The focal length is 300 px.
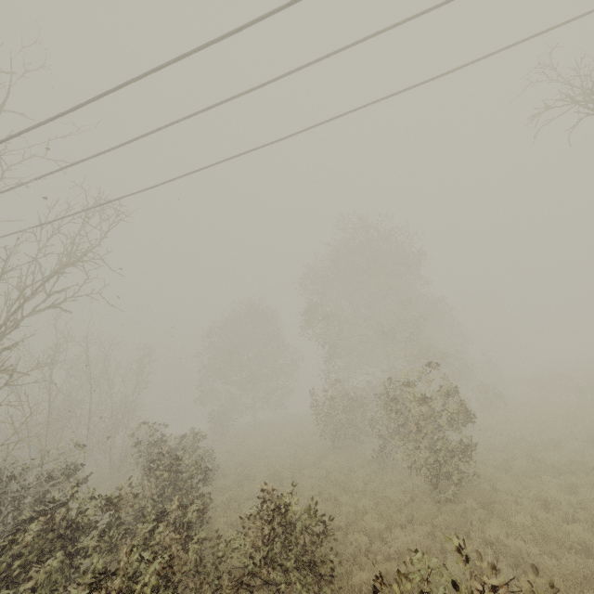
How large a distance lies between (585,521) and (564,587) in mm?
3971

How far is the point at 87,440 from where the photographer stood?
18312 millimetres

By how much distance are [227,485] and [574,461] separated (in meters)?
13.9

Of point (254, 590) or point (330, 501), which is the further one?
point (330, 501)

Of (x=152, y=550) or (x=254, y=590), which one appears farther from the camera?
(x=152, y=550)

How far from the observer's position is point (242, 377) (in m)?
31.0

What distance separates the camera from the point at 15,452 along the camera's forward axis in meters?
28.1

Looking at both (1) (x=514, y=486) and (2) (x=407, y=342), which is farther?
(2) (x=407, y=342)

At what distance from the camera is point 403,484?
11195 mm

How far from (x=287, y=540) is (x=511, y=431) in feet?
47.5

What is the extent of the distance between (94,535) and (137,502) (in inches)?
116

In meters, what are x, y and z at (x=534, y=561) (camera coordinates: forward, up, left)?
(6.00, -5.35, -4.79)

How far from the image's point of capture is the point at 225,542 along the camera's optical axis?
6113 mm

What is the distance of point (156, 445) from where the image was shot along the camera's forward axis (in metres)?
12.8

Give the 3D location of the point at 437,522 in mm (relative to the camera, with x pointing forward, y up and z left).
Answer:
(7922, -6003, -3751)

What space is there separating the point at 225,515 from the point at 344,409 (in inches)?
391

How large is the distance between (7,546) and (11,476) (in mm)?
2590

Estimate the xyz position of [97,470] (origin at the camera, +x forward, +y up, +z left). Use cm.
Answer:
(2322, -1353, 1556)

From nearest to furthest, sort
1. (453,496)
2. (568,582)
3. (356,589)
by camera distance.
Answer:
(568,582) → (356,589) → (453,496)

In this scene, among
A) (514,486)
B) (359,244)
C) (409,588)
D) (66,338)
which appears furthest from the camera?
(359,244)

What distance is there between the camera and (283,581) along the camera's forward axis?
16.2 ft

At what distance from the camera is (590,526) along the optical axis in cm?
677
